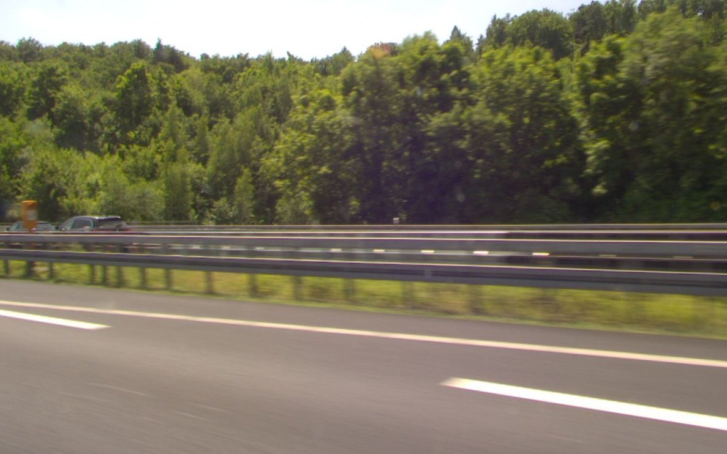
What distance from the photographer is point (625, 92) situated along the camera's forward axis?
37256 mm

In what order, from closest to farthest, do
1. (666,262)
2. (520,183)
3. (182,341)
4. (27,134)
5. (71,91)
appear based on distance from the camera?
(182,341) → (666,262) → (520,183) → (27,134) → (71,91)

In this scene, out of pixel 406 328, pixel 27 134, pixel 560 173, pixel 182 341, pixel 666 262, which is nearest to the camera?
pixel 182 341

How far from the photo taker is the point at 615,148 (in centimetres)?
4105

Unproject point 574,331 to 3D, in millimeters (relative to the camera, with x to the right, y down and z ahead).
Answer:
(2929, 1401, 8180)

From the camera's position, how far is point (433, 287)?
38.7 feet

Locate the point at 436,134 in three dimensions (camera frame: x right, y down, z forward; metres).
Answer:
(4.36, -5.23, 35.20)

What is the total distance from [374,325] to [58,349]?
13.4 feet

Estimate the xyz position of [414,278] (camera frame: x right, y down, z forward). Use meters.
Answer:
(0.92, 0.87, 10.60)

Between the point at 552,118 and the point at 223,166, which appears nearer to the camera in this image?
the point at 552,118

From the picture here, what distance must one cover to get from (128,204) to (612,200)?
4845 centimetres

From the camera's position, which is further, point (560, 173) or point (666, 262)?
point (560, 173)

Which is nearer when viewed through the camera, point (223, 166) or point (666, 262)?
point (666, 262)

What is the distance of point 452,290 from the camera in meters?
12.0

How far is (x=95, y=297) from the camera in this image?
1275 centimetres

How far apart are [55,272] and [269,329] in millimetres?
12317

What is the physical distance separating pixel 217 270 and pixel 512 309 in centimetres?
656

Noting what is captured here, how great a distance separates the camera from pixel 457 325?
8.82 metres

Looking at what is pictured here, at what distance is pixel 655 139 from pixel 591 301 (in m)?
28.4

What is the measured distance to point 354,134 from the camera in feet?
130

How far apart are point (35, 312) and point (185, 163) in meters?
62.6

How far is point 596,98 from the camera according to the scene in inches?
1475

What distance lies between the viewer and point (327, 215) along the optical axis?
44.4m
